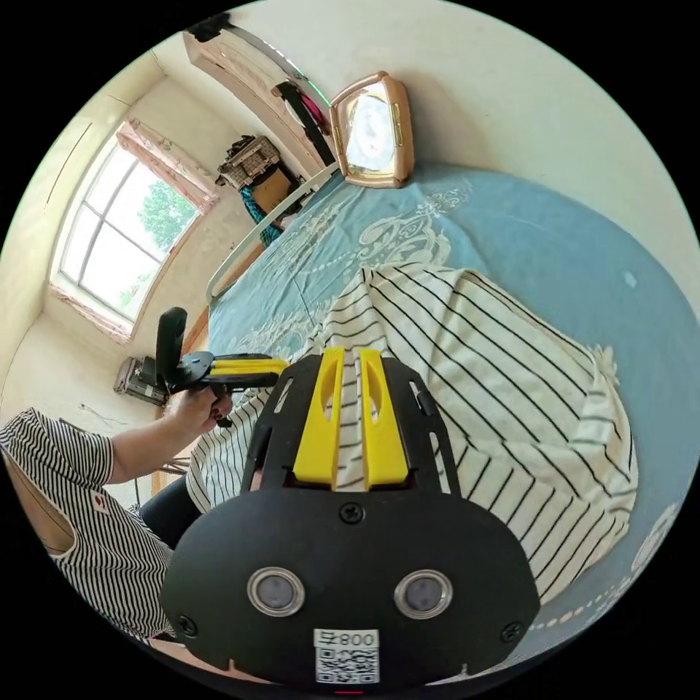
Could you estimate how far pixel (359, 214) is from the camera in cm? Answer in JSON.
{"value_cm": 58.9}

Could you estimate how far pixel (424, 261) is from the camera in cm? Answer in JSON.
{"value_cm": 37.2}

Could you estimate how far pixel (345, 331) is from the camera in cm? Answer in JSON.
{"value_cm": 39.1}

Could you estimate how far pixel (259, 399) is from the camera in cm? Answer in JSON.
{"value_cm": 44.2}

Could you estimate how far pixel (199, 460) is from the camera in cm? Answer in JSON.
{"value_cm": 48.5}

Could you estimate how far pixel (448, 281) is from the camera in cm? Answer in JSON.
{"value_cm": 30.1}

